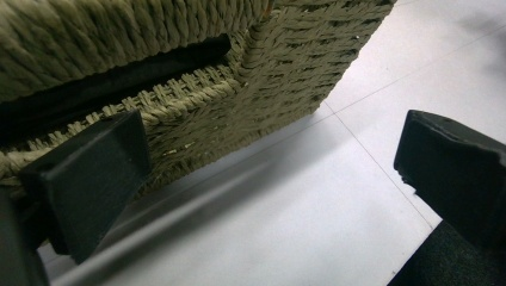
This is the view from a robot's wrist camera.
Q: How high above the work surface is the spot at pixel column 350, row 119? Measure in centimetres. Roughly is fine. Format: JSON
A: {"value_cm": 0}
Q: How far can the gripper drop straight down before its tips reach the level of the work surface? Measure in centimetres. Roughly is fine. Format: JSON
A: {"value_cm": 6}
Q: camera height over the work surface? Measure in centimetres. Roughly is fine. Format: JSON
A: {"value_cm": 15}
